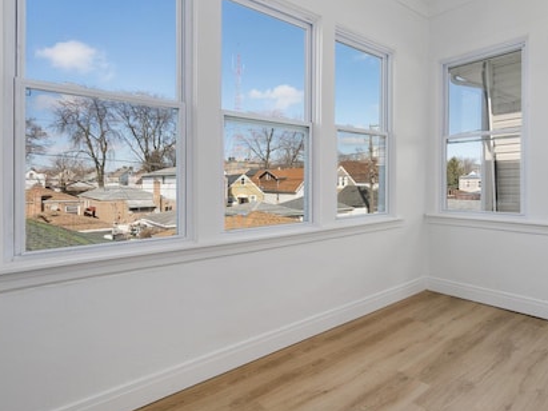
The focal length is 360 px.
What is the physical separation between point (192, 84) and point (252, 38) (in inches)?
25.7

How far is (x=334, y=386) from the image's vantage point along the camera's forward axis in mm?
2171

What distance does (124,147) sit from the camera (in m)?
1.99

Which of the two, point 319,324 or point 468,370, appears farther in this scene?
point 319,324

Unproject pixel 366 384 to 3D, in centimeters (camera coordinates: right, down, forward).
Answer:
(55, 104, 217)

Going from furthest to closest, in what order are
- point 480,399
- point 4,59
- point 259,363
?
point 259,363
point 480,399
point 4,59

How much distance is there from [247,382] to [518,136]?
305 cm

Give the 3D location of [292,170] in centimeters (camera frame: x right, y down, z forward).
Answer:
(15, -28, 273)

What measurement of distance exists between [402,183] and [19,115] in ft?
9.89

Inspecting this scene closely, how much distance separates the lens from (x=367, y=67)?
10.5 feet

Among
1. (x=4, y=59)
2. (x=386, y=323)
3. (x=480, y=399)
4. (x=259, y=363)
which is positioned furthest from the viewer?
(x=386, y=323)

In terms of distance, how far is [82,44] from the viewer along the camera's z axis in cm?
183

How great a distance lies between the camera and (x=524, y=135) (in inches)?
119

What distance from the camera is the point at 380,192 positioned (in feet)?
11.2

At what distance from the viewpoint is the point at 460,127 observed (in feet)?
11.6

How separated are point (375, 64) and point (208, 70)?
1.85m

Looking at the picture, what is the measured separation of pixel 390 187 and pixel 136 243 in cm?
235

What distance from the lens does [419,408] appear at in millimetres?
1936

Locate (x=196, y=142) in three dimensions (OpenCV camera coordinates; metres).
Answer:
(-0.44, -0.38, 2.12)

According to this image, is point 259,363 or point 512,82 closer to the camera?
point 259,363

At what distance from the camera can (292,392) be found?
6.95 ft

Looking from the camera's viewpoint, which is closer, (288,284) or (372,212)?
(288,284)

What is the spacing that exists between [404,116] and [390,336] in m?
2.04
